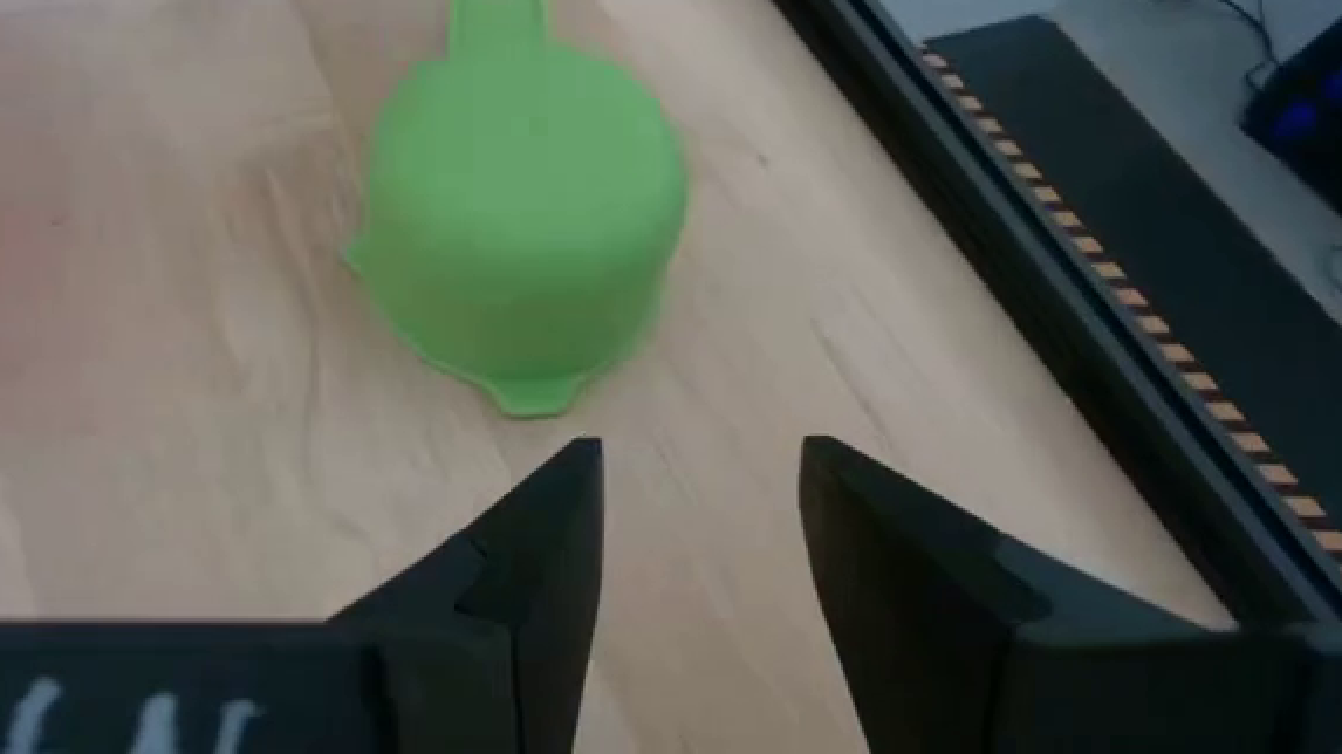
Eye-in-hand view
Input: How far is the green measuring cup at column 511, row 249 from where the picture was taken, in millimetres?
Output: 150
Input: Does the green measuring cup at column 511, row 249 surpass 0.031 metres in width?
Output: yes
